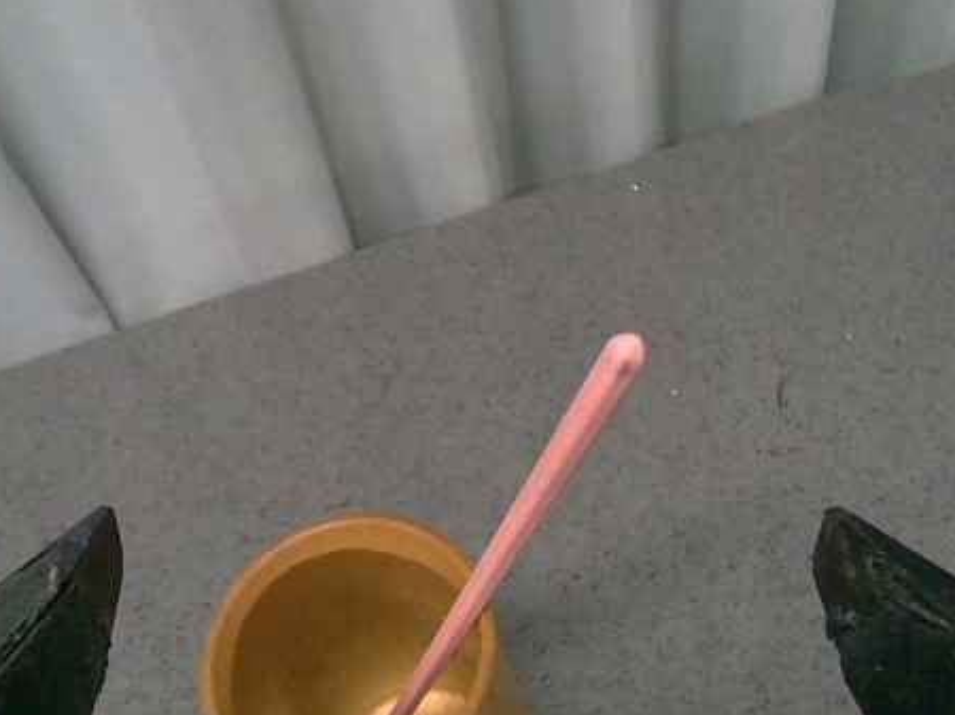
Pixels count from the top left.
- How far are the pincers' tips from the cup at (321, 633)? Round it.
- ~19 cm
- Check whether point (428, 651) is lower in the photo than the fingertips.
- yes
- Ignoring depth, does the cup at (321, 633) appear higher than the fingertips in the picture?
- no
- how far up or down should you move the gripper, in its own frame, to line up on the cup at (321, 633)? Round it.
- down: 15 cm
